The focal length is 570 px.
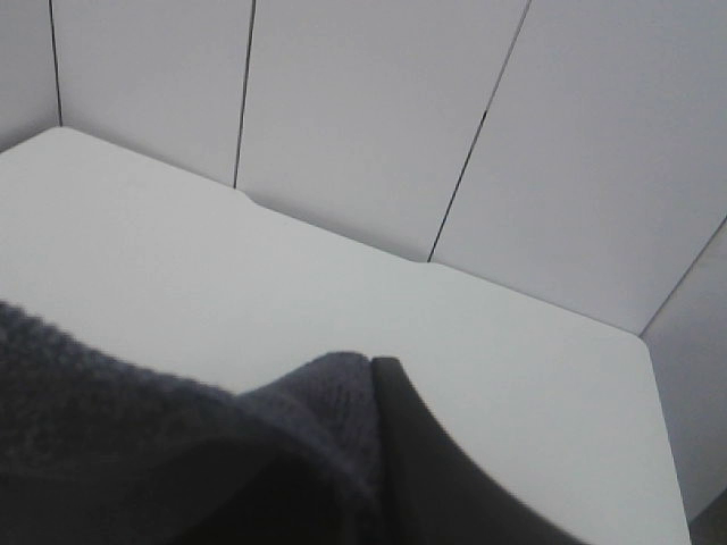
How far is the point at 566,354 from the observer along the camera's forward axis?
854 mm

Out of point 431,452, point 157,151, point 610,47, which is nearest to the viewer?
point 431,452

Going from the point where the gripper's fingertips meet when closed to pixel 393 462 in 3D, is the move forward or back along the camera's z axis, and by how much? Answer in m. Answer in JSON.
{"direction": "back", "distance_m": 0.040}

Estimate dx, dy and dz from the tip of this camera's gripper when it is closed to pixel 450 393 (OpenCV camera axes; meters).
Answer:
(0.112, 0.151, 0.618)

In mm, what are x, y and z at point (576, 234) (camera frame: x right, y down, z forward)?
(311, -27, 834)

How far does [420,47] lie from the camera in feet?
2.428

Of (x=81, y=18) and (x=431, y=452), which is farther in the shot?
(x=81, y=18)

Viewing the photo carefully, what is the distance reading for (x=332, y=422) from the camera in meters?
0.089

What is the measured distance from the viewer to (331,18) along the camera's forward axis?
0.754 meters

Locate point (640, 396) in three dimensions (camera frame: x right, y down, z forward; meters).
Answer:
(0.397, 0.207, 0.824)

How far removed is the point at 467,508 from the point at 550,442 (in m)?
0.717

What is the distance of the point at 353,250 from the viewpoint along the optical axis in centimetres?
93.5

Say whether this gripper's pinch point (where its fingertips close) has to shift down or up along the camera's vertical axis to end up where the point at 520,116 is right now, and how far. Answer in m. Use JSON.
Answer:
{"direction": "up", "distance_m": 0.212}

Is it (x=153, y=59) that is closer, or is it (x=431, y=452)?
(x=431, y=452)

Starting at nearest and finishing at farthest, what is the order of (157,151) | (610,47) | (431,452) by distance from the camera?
(431,452) < (610,47) < (157,151)

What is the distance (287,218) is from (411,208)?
215 millimetres

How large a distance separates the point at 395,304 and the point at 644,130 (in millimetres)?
405

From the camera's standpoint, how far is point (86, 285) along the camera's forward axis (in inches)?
29.01

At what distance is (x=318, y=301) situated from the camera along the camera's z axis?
81.9 centimetres

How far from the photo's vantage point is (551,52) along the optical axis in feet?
2.295

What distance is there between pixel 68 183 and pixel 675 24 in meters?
0.855

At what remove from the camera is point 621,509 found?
0.668 meters

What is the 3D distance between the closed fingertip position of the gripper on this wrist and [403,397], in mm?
24

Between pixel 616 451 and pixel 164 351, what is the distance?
1.902 feet

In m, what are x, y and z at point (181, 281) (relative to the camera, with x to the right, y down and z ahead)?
(-0.251, 0.039, 0.784)

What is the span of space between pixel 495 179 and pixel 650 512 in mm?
459

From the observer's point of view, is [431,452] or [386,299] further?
[386,299]
